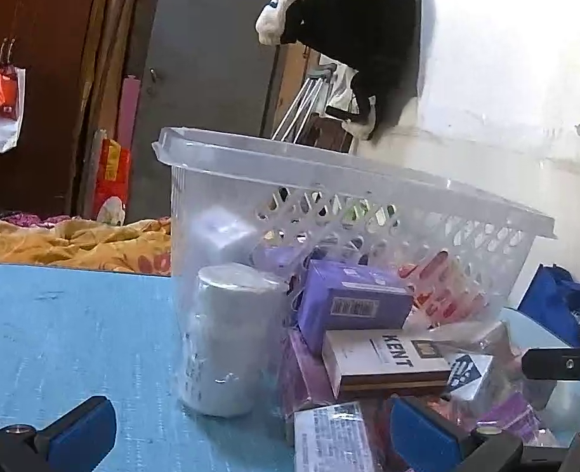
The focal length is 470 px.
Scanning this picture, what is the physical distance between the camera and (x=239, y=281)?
219 millimetres

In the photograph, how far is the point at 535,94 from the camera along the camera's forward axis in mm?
950

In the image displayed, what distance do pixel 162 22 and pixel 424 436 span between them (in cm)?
275.1

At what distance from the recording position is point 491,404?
0.21m

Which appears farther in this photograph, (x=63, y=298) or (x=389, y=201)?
(x=63, y=298)

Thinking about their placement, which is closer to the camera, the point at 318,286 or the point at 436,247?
the point at 318,286

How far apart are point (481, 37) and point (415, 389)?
3.929 ft

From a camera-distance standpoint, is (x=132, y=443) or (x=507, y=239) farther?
(x=507, y=239)

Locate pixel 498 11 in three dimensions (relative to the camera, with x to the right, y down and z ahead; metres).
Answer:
(0.554, -0.604, 1.065)

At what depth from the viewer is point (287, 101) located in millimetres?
2669

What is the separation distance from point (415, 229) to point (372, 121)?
1.31m

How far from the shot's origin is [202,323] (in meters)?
0.21

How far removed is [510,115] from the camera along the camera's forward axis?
3.372ft

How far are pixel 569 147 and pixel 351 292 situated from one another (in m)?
0.87

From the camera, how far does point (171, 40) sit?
8.158ft

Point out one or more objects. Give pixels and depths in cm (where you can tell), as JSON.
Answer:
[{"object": "Kent carton", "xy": [386, 359], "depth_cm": 21.6}, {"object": "blue table", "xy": [31, 340], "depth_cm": 25.4}, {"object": "orange bedspread", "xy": [50, 244], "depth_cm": 109.8}, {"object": "purple box", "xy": [351, 298], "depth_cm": 23.5}, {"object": "clear plastic basket", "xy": [355, 200]}, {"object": "white jar", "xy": [228, 340], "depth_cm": 21.5}]

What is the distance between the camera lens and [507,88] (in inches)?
40.92

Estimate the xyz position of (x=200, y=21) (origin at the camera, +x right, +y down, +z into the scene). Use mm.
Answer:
(-490, -1250, 2507)
